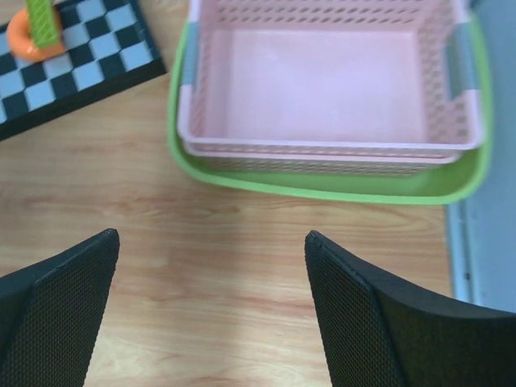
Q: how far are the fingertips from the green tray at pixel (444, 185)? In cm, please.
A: 35.9 centimeters
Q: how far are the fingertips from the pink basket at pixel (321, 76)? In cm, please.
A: 37.1 centimeters
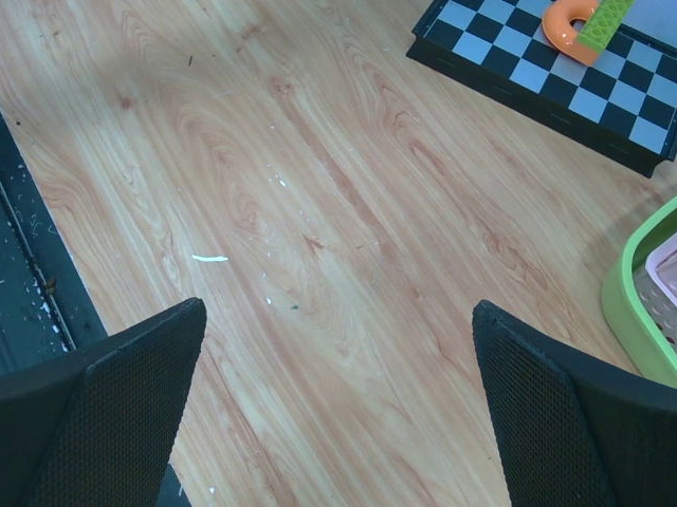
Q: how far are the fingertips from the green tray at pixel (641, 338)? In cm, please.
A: 35.2 centimeters
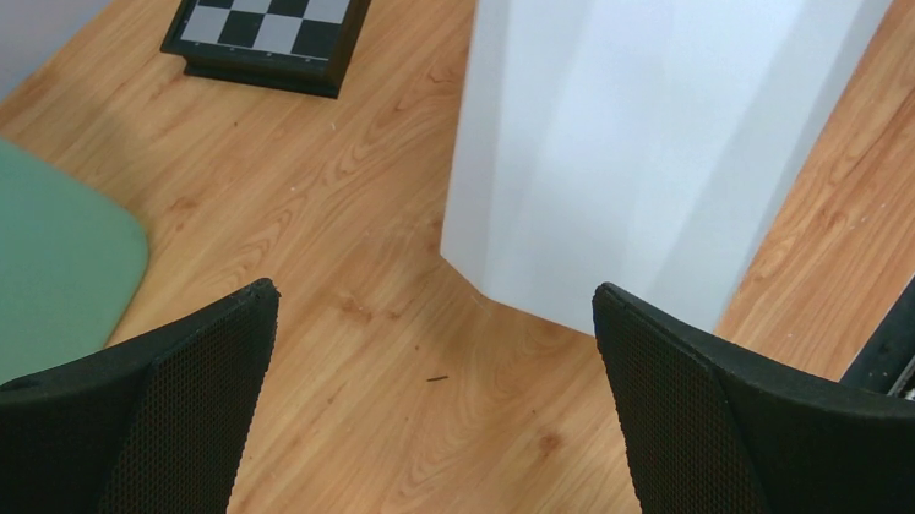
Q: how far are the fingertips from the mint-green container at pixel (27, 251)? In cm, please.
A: 30.2 centimeters
